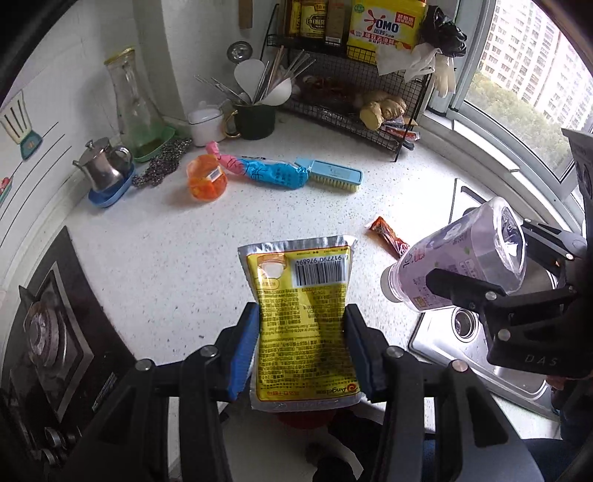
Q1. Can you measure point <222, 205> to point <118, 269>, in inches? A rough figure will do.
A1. approx. 8 inches

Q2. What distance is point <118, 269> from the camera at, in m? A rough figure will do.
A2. approx. 0.28 meters

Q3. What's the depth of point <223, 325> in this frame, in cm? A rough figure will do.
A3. approx. 25 centimeters

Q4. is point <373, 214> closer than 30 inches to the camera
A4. yes

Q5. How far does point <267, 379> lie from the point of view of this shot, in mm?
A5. approx. 96 millimeters

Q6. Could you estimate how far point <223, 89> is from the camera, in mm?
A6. approx. 334 millimeters

